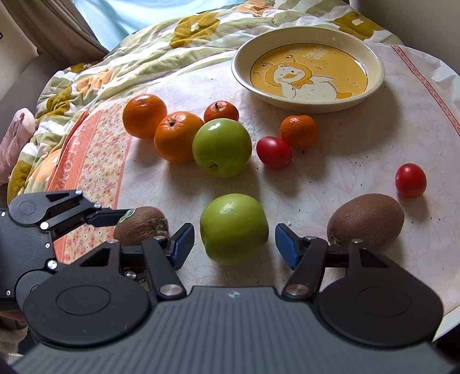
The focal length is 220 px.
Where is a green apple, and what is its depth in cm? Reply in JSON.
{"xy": [234, 227], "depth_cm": 13.4}
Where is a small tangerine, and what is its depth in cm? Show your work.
Location: (221, 111)
Opposite edges: (204, 112), (237, 110)
Size in pixels = sqrt((237 - 204)**2 + (112 - 110)**2) = 33 px
Actual size ~ 3.6 cm
Depth = focal length * actual size / size in pixels = 220 * 3.6 / 33 = 24.0 cm
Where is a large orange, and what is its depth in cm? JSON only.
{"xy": [176, 136], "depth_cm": 20.5}
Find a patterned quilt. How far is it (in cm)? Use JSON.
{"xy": [115, 66], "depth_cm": 87.6}
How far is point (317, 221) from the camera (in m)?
0.17
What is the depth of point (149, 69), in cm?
73.3
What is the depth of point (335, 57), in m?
0.26
